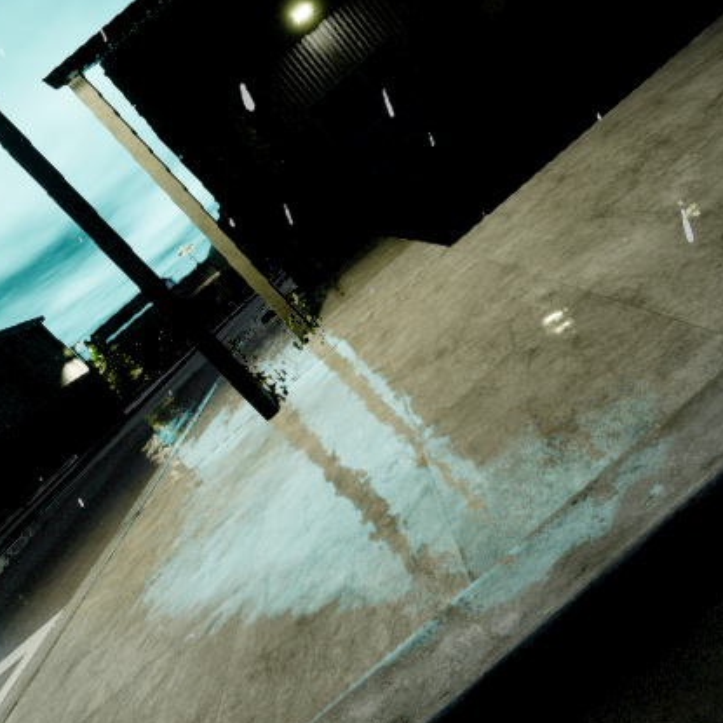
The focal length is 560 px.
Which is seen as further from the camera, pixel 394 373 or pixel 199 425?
pixel 199 425

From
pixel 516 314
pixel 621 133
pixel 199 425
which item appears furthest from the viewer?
pixel 199 425

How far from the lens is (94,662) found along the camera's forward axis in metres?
4.20

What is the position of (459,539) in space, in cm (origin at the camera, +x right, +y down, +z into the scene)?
(38, 67, 222)

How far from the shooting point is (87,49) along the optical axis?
26.1 feet

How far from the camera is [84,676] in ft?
13.5

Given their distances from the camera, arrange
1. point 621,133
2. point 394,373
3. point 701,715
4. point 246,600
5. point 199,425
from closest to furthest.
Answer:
point 701,715, point 246,600, point 394,373, point 621,133, point 199,425

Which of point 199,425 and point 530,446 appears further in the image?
point 199,425

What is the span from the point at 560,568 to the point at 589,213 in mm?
3048

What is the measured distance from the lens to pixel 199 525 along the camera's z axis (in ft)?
16.4

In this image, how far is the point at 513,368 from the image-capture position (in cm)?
297

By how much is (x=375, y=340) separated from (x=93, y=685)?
335 centimetres

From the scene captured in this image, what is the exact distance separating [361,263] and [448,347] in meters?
8.22

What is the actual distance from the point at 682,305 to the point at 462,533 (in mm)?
1311

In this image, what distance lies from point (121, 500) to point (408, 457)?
9593mm

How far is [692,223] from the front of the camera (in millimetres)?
2723

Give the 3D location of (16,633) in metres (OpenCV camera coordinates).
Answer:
(-4.57, 3.55, 8.33)

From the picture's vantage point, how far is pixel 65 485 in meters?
26.2

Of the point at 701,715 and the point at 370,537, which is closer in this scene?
the point at 701,715

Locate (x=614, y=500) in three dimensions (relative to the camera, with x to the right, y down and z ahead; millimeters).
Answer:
(783, 422, 1746)

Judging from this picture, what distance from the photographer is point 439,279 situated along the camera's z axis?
5719 millimetres

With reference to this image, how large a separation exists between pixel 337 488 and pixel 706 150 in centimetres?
314

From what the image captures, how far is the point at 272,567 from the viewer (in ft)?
10.8
